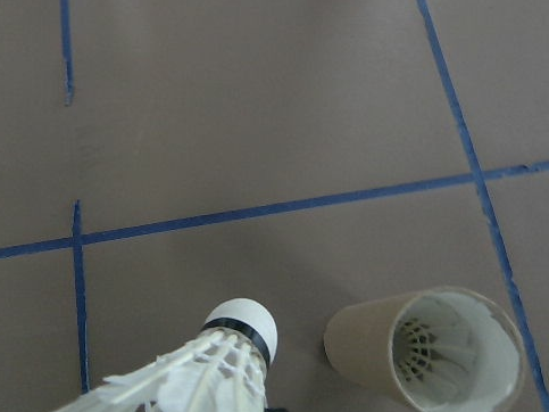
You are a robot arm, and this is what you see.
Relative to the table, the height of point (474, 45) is 0 cm.
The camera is 51 cm above the table.
